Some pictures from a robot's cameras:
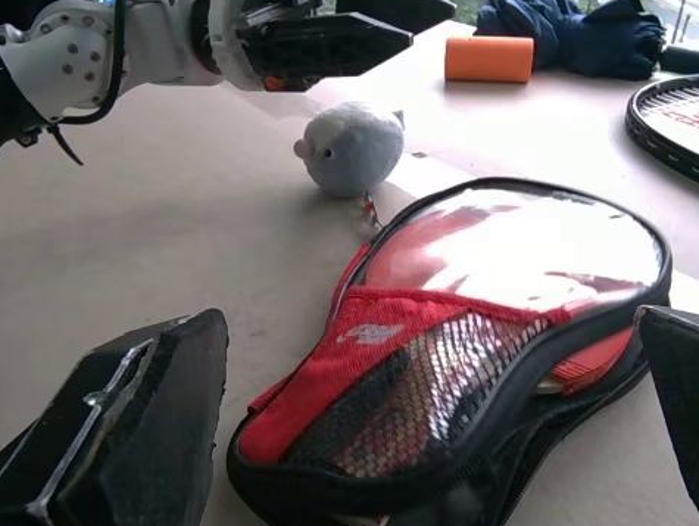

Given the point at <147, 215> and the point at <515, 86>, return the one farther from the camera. The point at <515, 86>
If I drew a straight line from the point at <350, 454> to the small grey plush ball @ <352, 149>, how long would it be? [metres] 0.235 meters
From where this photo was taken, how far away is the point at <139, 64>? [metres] 0.372 meters
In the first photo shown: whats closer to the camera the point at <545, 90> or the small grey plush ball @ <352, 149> The small grey plush ball @ <352, 149>
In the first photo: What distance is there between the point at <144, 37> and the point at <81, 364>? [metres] 0.340 meters
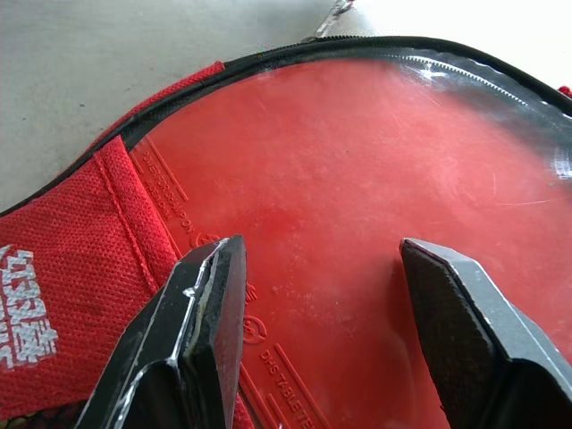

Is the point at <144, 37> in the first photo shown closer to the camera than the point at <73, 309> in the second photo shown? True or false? False
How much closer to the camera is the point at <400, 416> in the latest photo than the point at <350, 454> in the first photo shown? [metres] 0.107 meters
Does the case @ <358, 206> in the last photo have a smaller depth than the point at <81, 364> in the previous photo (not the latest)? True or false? False
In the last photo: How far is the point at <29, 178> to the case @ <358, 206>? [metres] 0.114 meters
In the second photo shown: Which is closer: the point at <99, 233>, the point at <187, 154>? The point at <99, 233>
